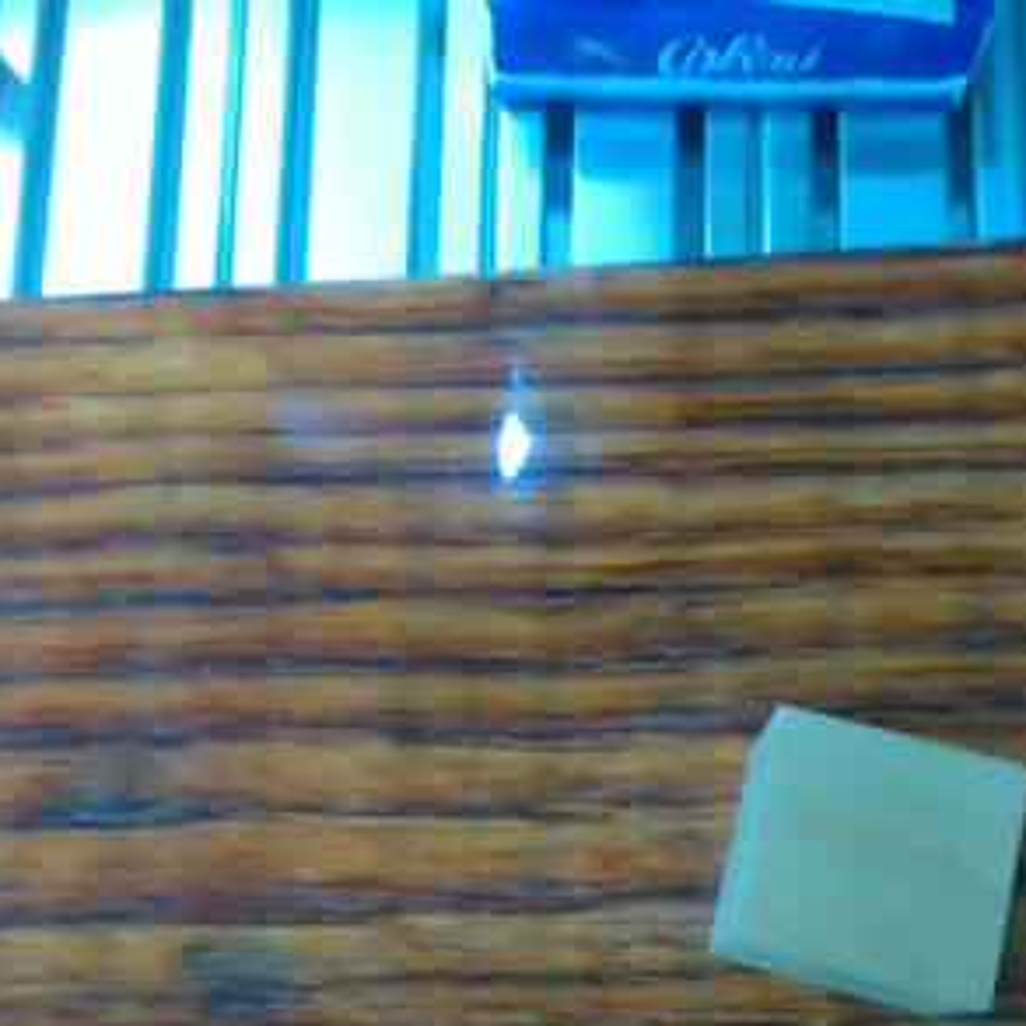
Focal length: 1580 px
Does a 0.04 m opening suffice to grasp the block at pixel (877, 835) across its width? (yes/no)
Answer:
No.
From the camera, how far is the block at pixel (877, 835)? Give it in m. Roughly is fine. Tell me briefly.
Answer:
0.37 m from the camera.
